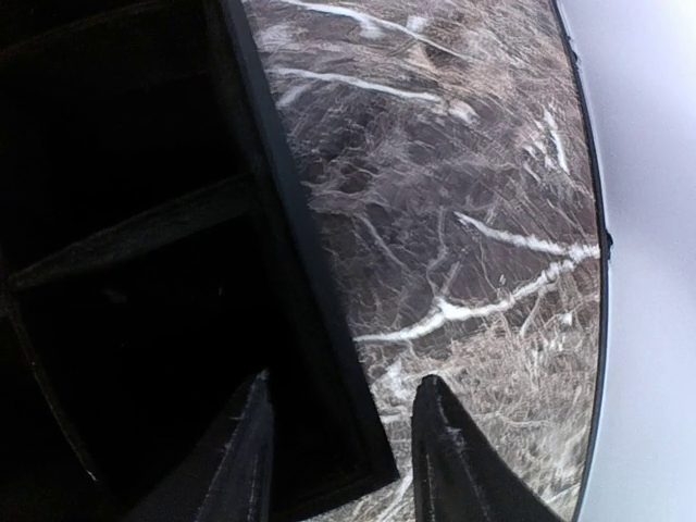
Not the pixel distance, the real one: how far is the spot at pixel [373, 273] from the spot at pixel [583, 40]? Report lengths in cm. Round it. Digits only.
29
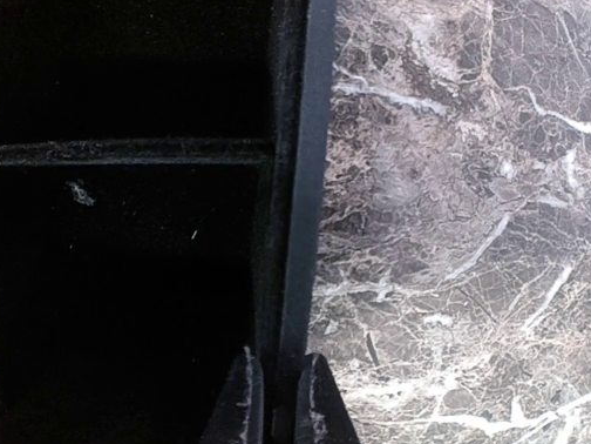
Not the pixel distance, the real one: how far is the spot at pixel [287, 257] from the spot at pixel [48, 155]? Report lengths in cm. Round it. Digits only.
7
